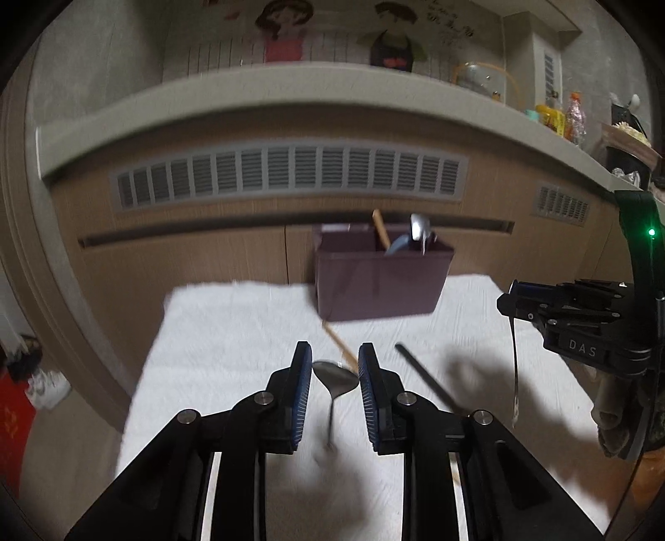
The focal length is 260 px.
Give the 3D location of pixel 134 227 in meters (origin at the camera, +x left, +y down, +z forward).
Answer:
(0.338, -0.091, 0.329)

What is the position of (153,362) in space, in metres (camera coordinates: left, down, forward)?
(0.228, 0.103, 0.254)

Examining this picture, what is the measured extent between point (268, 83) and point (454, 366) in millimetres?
418

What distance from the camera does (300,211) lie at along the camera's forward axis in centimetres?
36.5

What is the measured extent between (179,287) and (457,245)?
1.658 feet

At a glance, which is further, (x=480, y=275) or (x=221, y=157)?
(x=480, y=275)

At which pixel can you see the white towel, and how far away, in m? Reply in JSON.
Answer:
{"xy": [233, 341], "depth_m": 0.300}

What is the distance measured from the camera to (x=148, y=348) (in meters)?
0.470

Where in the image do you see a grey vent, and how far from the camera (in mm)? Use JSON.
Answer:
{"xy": [287, 175], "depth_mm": 333}

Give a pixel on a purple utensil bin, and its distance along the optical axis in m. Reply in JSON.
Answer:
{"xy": [380, 287], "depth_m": 0.323}

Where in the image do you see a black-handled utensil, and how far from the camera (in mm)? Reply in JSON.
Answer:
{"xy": [427, 376], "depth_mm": 268}

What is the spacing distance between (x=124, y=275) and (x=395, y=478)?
531mm

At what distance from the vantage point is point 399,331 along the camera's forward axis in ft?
1.095

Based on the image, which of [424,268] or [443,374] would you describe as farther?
[424,268]

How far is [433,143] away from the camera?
32.6cm

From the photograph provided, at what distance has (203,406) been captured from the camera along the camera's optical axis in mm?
218

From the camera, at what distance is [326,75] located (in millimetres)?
243

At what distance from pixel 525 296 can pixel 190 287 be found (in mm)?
465

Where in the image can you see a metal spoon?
(335, 380)

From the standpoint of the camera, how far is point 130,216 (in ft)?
1.043

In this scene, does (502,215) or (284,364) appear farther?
(502,215)

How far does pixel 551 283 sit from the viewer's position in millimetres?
524
